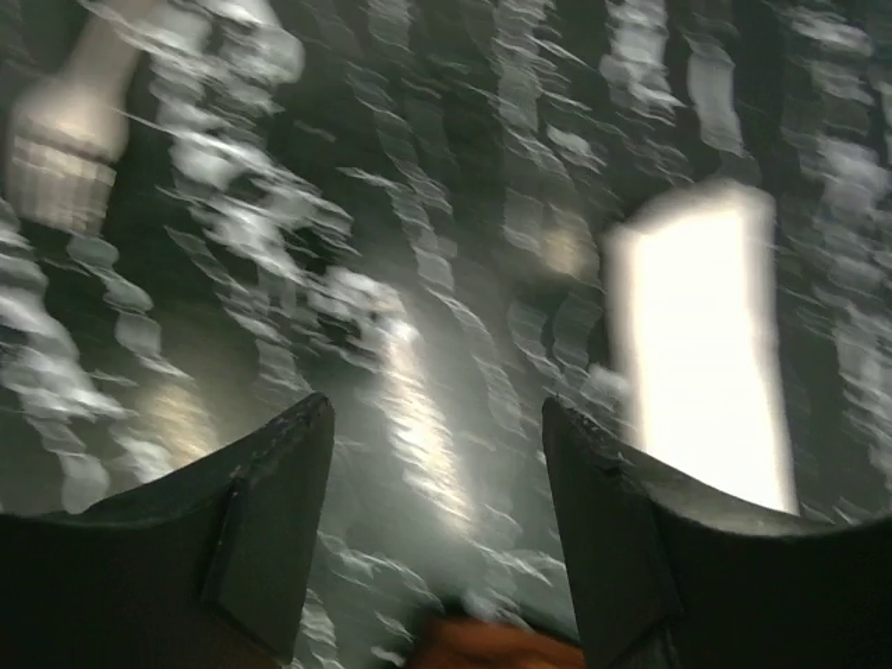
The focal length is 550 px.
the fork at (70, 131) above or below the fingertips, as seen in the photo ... Above.
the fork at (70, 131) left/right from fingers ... Left: 6.0 inches.
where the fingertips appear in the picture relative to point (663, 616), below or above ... Above.
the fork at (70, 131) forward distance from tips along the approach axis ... 4.9 inches.
